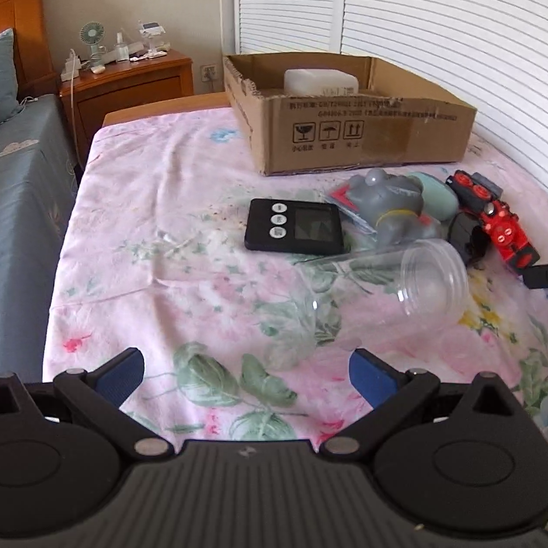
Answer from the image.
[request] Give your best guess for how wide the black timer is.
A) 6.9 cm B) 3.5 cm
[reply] A
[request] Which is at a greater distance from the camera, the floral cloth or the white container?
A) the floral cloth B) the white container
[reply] B
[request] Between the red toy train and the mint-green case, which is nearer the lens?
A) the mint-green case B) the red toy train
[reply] B
